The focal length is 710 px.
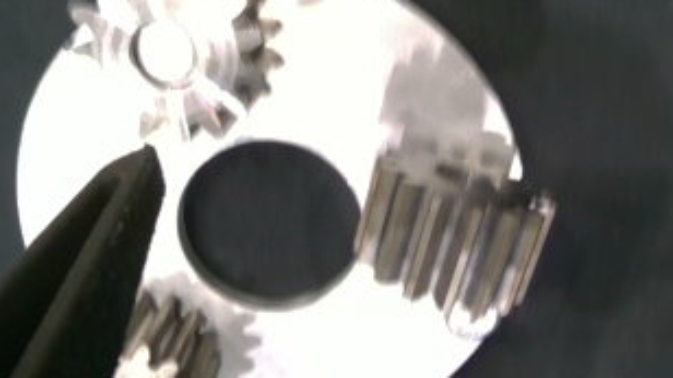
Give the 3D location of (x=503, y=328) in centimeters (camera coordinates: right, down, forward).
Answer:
(5.0, 4.2, 20.8)

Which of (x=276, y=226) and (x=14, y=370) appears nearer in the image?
(x=14, y=370)

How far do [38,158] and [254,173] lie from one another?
57 millimetres

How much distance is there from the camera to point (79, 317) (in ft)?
0.298

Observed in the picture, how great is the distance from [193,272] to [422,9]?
0.305ft

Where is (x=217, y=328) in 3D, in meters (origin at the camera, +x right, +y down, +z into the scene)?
(-0.033, 0.040, 0.201)

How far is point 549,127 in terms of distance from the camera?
18.7cm

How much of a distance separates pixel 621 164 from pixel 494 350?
0.066 m

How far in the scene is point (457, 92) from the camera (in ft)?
0.576

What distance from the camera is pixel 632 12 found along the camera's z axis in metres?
0.176

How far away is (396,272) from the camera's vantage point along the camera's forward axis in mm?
161

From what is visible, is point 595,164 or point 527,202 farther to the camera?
point 595,164

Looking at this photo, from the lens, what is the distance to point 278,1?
0.556 ft

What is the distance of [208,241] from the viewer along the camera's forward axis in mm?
201

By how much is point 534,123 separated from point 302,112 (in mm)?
61

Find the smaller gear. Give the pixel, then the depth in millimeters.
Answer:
[455,243], 153 millimeters

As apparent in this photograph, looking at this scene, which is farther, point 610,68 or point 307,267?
point 307,267

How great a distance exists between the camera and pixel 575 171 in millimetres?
191
